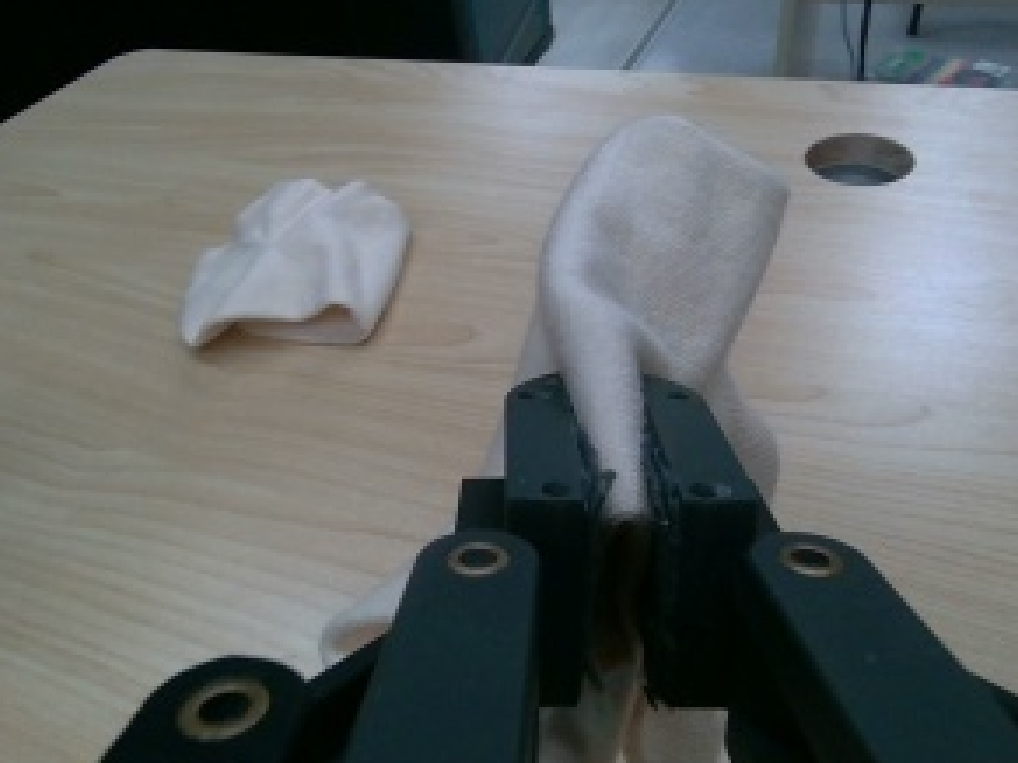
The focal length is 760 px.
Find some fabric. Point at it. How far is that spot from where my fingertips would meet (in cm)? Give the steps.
Where the fingertips would meet: at (597, 442), depth: about 11.2 cm
Fabric: at (295, 285), depth: about 31.1 cm
Ahead = object depth - fingertip depth = 31.1 - 11.2 = 19.9 cm
Right of the fingertips: about -10.8 cm
Down from the fingertips: about -5.3 cm
Total distance = sqrt(ahead^2 + right^2 + down^2) = sqrt(19.9^2 + (-10.8)^2 + (-5.3)^2) = 23.3 cm
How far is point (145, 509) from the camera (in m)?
0.261
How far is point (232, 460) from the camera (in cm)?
27.2
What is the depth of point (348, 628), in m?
0.135
